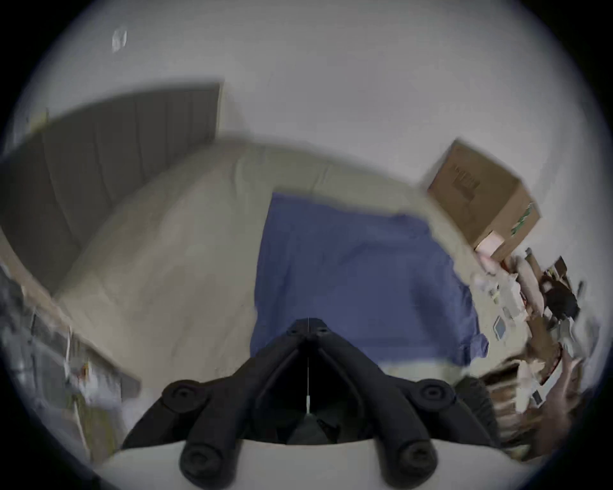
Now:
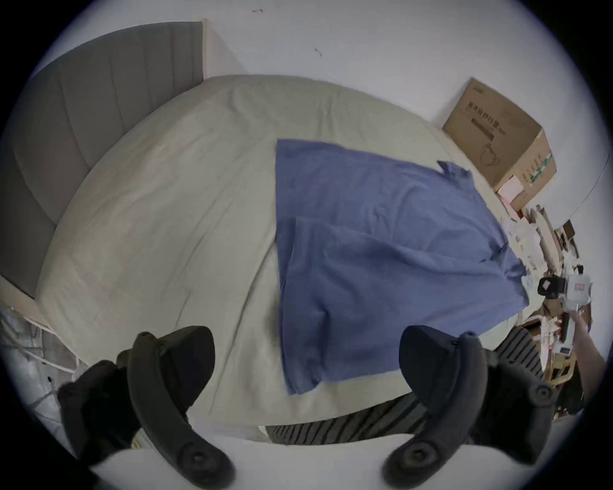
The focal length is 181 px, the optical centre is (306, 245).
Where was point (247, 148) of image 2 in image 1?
[239, 234]
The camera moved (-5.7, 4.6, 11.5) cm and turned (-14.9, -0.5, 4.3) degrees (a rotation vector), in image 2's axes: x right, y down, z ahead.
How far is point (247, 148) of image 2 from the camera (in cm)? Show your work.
Same point in image 1: (239, 234)
Lens distortion: too large to triangulate
Depth ≈ 26.5 cm
